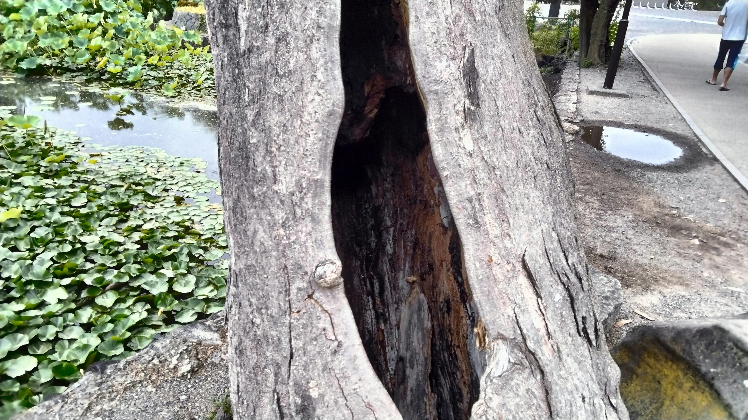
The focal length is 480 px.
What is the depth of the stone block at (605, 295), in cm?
222.1
